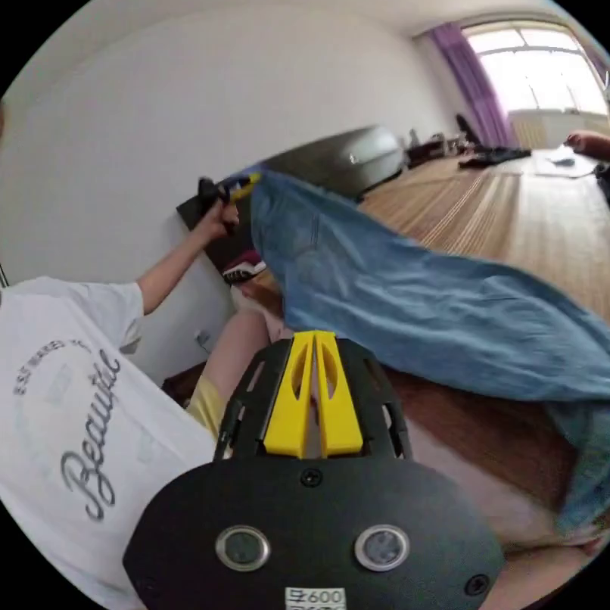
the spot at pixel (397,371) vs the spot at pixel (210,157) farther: spot at pixel (210,157)
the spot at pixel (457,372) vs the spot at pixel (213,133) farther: spot at pixel (213,133)
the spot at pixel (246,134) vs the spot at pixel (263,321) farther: spot at pixel (246,134)
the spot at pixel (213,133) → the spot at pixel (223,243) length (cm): 85.2
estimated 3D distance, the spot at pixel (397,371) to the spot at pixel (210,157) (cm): 170.9
